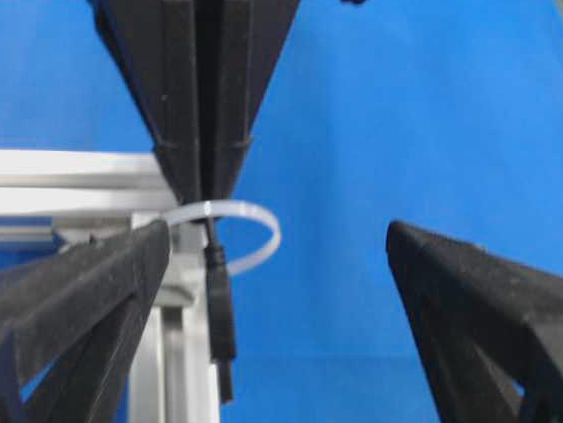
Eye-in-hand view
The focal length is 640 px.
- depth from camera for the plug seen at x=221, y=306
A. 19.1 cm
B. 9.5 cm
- A
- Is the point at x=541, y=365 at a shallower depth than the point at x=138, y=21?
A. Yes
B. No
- A
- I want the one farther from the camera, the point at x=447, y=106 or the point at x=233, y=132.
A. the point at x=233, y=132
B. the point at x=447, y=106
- B
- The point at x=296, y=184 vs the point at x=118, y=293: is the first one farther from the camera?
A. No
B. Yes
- B
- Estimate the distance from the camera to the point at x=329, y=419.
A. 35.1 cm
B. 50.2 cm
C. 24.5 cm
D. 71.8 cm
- C
